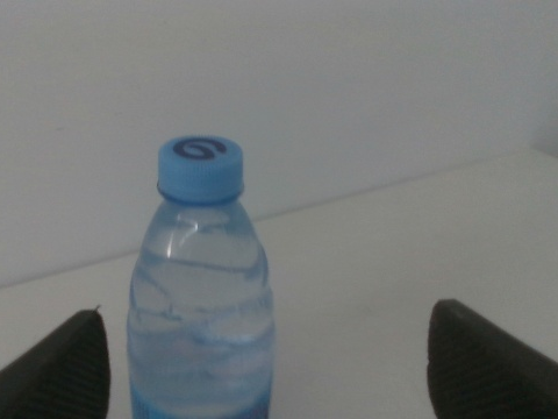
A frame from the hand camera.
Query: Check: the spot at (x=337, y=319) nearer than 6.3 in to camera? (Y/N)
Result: N
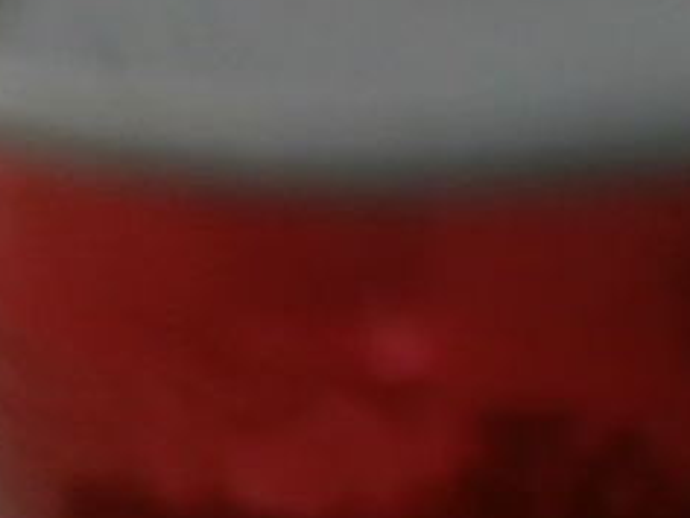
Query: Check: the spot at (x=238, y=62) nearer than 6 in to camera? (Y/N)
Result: N
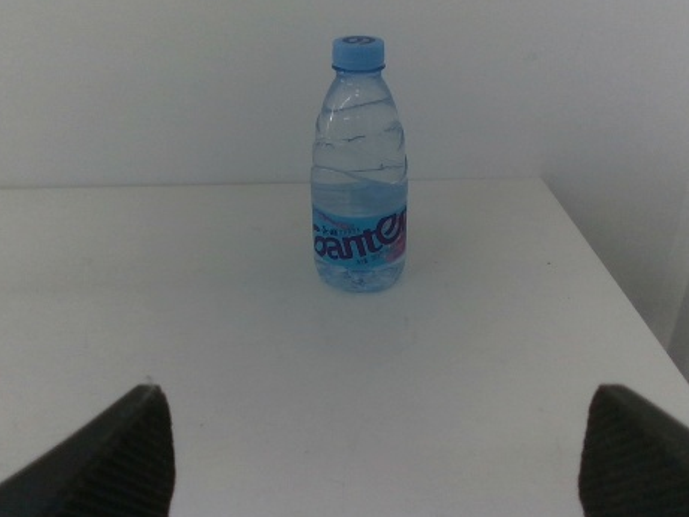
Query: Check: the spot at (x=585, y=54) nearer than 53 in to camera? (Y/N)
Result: Y
